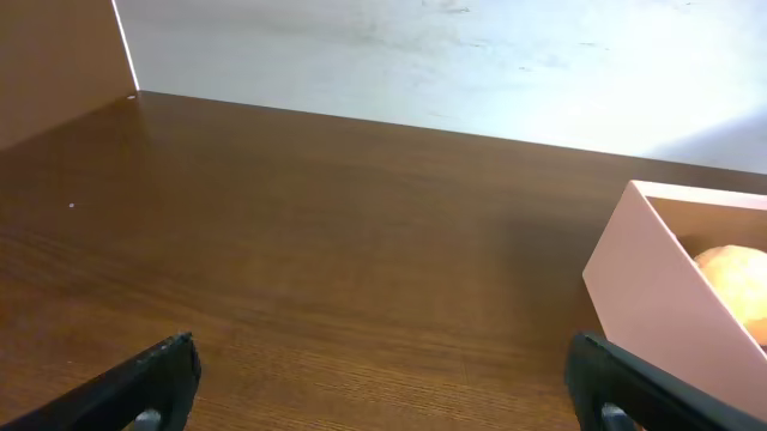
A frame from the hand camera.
### Report the distance the yellow plush toy at (734, 263) lies ahead of the fingertips along the gripper's heading.
[1] 0.214 m [2] 0.149 m
[2]

### Is the yellow plush toy at (734, 263) on the gripper's right or left side?
[1] left [2] right
[2]

